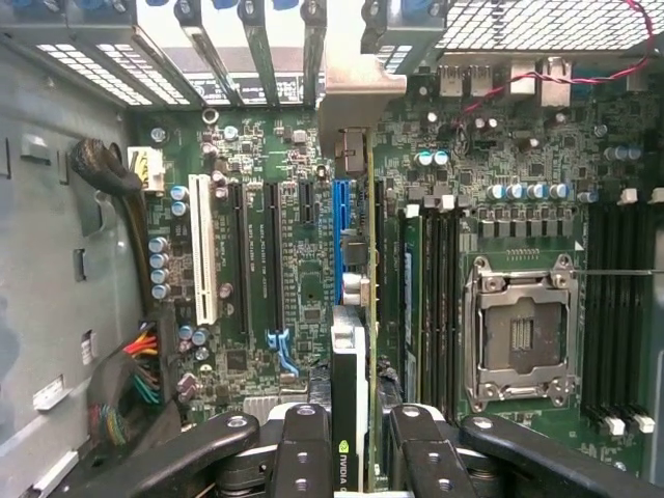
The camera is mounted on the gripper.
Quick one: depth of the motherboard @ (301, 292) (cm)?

The camera is 25.1 cm from the motherboard @ (301, 292).

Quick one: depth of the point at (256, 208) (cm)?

The camera is 24.4 cm from the point at (256, 208).

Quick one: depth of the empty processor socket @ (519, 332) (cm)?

The camera is 26.3 cm from the empty processor socket @ (519, 332).

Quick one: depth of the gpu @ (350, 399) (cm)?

The camera is 12.5 cm from the gpu @ (350, 399).

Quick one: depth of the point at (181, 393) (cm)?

The camera is 24.2 cm from the point at (181, 393).

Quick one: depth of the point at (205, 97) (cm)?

The camera is 21.6 cm from the point at (205, 97).

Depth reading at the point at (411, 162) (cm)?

Looks like 24.8 cm.

